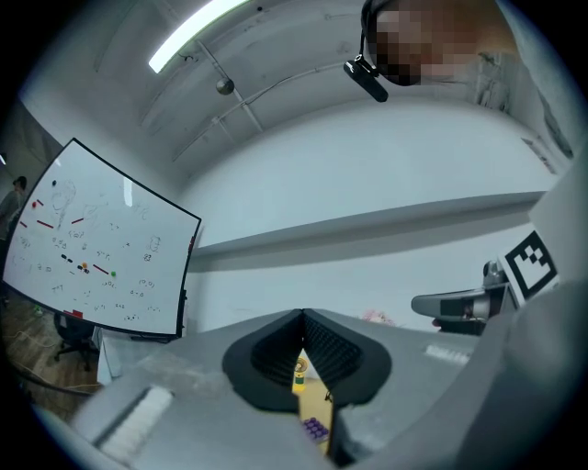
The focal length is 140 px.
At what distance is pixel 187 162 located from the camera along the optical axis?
1783 mm

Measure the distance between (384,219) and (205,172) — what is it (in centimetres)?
227.1

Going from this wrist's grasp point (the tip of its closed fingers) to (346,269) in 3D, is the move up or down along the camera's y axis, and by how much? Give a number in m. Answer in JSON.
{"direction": "down", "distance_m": 0.103}

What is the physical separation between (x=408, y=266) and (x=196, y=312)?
1448 mm

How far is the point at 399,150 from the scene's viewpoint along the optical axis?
620 mm

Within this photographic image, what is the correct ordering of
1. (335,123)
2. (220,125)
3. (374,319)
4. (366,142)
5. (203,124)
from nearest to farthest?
1. (374,319)
2. (366,142)
3. (335,123)
4. (220,125)
5. (203,124)

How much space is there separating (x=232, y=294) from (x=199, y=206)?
3.261 feet

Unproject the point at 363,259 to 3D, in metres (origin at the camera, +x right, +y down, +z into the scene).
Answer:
(0.323, 0.107, 0.626)

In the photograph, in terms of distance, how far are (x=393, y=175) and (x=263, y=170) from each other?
89.8 centimetres

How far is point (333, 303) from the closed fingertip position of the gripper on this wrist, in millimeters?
573

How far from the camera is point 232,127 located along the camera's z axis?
4.564 ft

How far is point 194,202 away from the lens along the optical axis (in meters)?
1.358

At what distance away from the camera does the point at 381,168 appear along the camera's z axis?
24.17 inches

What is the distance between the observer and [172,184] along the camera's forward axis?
170.9 cm

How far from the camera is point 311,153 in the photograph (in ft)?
2.875

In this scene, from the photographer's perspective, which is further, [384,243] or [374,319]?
[384,243]

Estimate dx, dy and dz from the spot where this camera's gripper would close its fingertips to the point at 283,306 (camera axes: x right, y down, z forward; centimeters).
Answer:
(-7.7, 30.9, 56.8)

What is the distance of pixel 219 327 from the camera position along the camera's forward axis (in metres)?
0.758

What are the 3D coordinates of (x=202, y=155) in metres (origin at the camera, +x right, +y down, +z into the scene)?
(-1.478, -1.290, 1.732)

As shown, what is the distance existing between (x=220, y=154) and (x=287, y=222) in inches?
76.44

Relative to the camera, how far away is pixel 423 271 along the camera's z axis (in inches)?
19.23

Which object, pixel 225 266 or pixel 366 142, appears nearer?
pixel 366 142

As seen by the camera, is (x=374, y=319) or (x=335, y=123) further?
(x=335, y=123)

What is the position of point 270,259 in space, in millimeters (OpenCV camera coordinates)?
(-160, 135, 829)

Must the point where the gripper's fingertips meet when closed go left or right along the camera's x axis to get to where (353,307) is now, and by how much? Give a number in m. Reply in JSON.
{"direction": "right", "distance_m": 0.246}

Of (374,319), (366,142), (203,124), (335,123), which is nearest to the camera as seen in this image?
(374,319)

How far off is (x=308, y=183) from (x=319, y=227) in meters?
0.281
